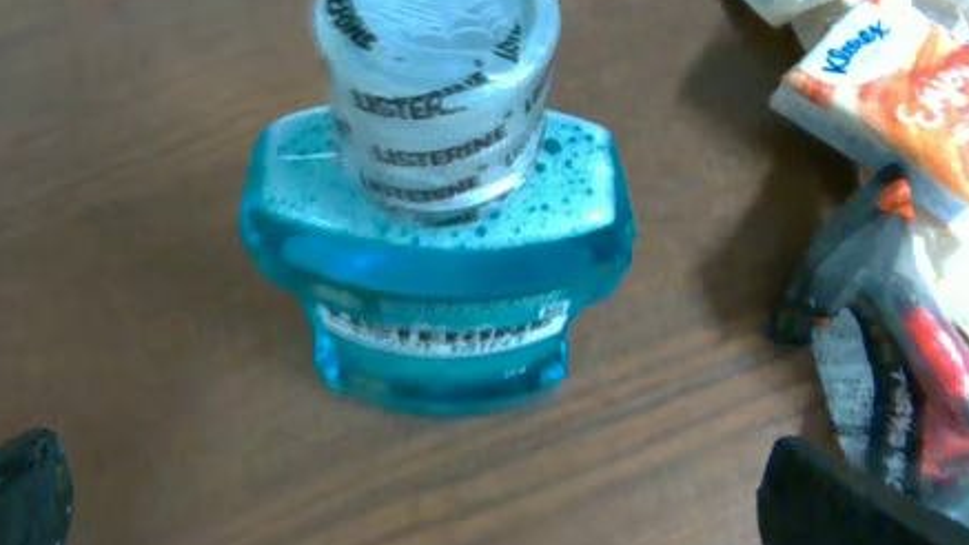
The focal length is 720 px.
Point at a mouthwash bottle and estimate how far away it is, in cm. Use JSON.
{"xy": [442, 229], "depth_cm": 11.7}
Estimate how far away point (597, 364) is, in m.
0.24
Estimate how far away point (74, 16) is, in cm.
32.1
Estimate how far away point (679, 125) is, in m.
0.28
